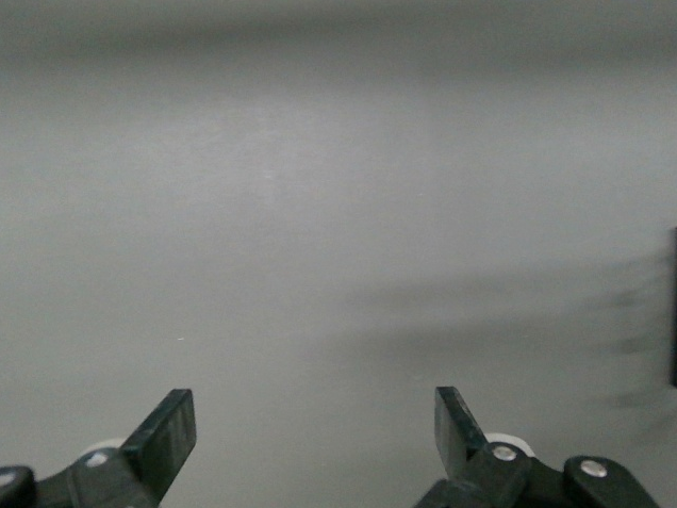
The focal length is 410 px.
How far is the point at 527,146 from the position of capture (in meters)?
0.525

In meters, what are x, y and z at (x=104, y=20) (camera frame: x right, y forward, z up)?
(-0.290, 0.513, 0.289)

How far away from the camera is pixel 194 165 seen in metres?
0.534

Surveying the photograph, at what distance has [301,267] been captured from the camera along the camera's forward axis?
0.549 metres

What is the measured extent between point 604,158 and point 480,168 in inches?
6.29

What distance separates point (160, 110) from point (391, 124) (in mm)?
294

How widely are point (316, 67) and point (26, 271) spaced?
0.471 metres

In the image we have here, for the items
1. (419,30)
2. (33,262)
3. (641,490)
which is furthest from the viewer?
(33,262)

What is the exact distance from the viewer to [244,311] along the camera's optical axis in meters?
0.558

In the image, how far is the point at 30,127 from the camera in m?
0.531

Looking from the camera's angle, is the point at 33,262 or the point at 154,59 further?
the point at 33,262

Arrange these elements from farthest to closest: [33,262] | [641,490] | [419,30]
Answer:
[33,262] > [419,30] > [641,490]

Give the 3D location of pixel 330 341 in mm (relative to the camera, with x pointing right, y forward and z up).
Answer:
(-11, 561, -119)

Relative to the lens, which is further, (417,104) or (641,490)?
(417,104)

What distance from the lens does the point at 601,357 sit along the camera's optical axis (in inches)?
22.02

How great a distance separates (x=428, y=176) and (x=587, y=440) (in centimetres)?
43.7

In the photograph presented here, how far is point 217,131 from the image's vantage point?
20.79 inches

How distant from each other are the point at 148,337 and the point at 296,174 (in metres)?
0.301

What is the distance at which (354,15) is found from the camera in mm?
509

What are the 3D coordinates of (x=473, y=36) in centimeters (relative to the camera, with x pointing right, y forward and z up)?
(16.7, 51.0, 26.9)

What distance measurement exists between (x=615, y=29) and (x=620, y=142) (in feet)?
0.447

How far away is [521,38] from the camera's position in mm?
509

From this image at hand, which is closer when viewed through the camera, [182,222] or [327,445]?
[182,222]
